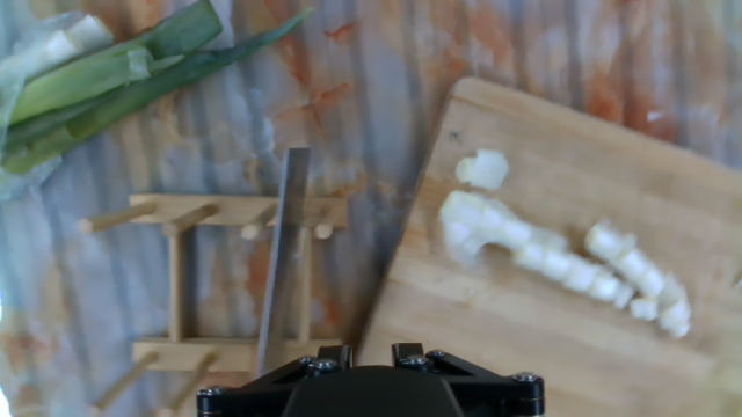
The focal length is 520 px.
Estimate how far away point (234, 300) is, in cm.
40.9
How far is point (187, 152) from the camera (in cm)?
39.1
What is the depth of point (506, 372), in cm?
41.0
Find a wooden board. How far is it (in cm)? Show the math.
Position in the image: (594, 173)
Edges: (409, 217), (719, 320)
Span in pixels = √((719 - 409)² + (320 - 217)²) = 327 px
Real span ≈ 25.6 cm
Distance = focal length · real span / span in pixels = 520 · 25.6 / 327 = 40.7 cm
